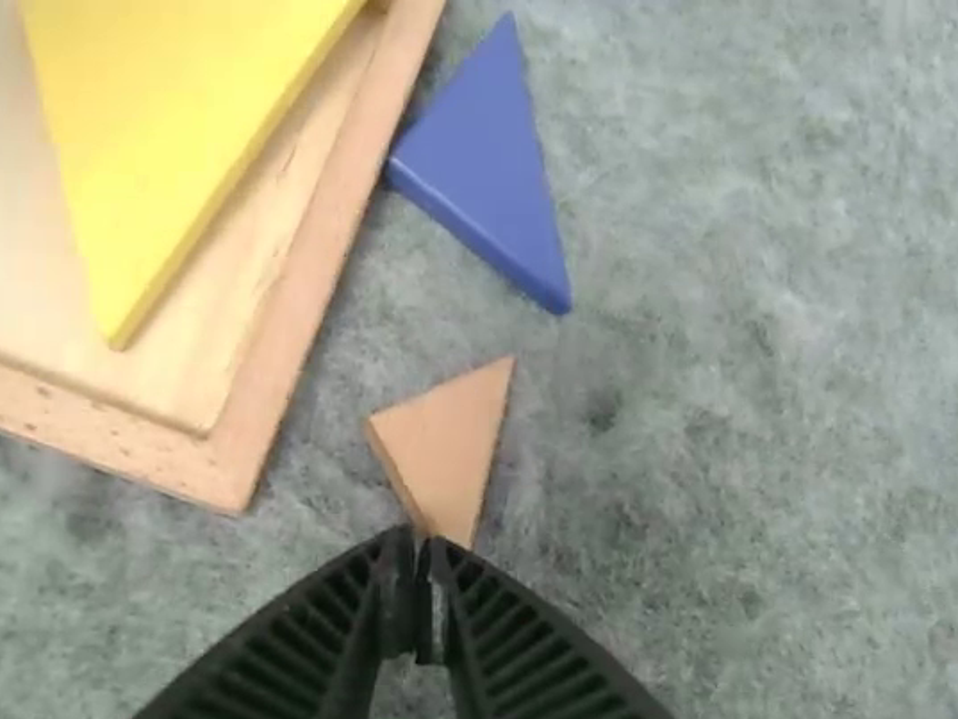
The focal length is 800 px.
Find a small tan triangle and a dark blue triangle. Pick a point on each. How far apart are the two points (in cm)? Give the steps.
Small tan triangle: at (448, 446), depth ≈ 15.6 cm
Dark blue triangle: at (489, 170), depth ≈ 17.0 cm
Gap in the image plane ≈ 5.9 cm
Depth gap = 17.0 - 15.6 = 1.4 cm
Total distance = √(gap in the image plane² + depth gap²) = √(5.9² + 1.4²) = 6.1 cm
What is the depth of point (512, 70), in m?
0.176
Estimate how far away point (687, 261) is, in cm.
19.0
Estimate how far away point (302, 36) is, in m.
0.156
